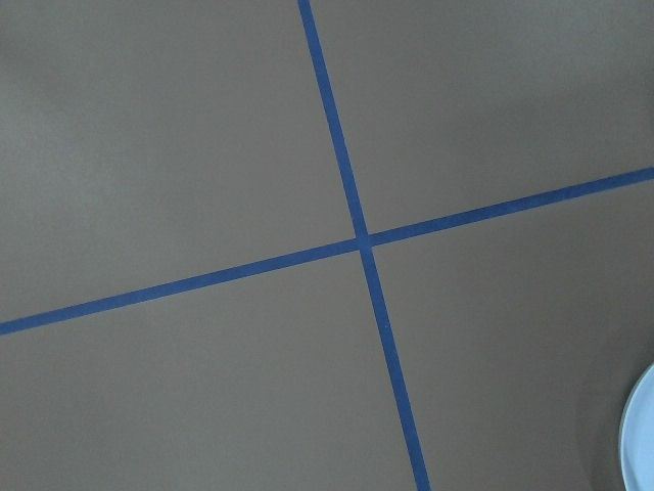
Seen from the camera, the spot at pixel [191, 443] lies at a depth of three hundred seventy-seven millimetres.
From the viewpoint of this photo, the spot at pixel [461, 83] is three hundred ninety-two millimetres away.
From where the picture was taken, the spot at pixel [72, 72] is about four hundred twenty millimetres away.
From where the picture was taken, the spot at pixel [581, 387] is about three hundred fifty-nine millimetres away.
